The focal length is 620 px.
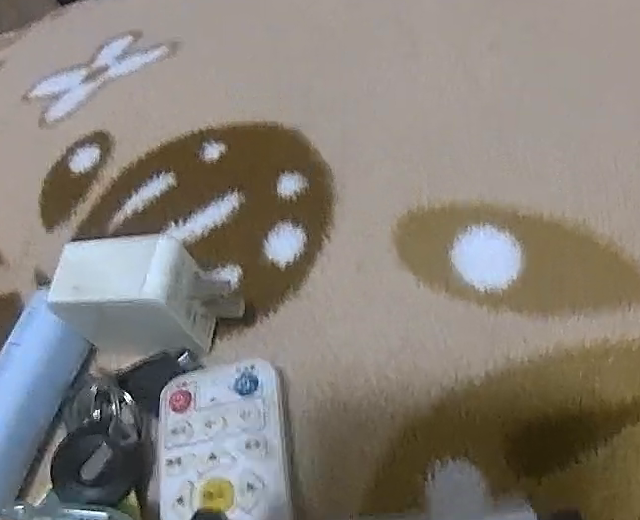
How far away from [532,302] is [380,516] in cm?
8.7

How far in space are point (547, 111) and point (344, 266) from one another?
119mm

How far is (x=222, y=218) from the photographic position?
250mm

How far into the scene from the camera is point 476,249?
215 mm

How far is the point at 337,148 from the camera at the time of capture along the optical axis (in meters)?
0.261

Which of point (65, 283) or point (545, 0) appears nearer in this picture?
point (65, 283)

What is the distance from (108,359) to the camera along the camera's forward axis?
226 millimetres

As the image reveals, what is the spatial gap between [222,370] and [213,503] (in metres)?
0.043

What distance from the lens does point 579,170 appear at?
22.9cm

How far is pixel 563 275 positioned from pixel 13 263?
0.236 metres

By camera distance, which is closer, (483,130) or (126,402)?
(126,402)

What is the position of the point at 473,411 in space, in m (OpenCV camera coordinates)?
(0.046, 0.046, 0.179)

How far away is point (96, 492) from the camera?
17.9cm

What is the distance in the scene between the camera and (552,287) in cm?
19.9

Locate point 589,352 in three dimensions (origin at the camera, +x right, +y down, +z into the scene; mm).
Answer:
(86, 28, 182)

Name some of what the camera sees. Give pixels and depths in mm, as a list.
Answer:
- white plug adapter [136,289]: 188 mm
- pale blue tube [11,418]: 195 mm
- white remote control [240,458]: 171 mm

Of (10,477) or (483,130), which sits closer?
(10,477)

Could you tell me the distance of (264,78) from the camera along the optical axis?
1.008 feet
